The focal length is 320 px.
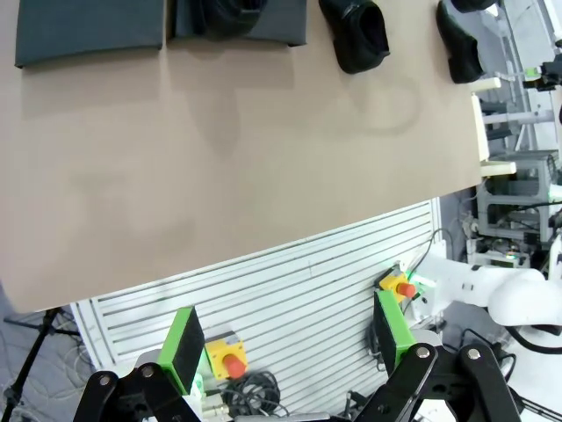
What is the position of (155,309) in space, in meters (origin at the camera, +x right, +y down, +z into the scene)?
(-0.256, 0.186, 0.583)

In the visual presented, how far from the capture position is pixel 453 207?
91.40 inches

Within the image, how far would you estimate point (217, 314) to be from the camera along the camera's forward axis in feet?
2.117

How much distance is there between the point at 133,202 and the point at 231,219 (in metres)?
0.156

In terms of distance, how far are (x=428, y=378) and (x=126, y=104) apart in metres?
0.477

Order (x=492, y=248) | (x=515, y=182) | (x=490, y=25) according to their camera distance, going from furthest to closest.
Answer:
1. (x=490, y=25)
2. (x=492, y=248)
3. (x=515, y=182)

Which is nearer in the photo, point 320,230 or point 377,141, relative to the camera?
point 320,230

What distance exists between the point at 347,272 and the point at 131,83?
0.653m

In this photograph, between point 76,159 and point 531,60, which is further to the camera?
point 531,60

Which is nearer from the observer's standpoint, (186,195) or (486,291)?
(186,195)

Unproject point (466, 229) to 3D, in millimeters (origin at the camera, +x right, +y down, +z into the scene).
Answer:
(1577, 107, 2433)

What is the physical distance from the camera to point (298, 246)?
0.727m

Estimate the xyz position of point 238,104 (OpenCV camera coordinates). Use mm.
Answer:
(-74, -183, 492)

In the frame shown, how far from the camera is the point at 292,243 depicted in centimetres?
72.0

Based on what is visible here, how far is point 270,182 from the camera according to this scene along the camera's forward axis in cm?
53.0

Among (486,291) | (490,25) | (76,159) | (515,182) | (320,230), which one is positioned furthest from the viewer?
(490,25)

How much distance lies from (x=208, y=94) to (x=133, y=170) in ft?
0.542

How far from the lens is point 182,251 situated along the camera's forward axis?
46.7 centimetres

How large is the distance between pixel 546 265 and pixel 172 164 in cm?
294.2

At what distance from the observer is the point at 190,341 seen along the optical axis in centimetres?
12.1

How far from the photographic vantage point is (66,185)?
37.5 cm

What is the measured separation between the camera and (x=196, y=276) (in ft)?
2.035

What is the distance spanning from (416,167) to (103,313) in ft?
2.491
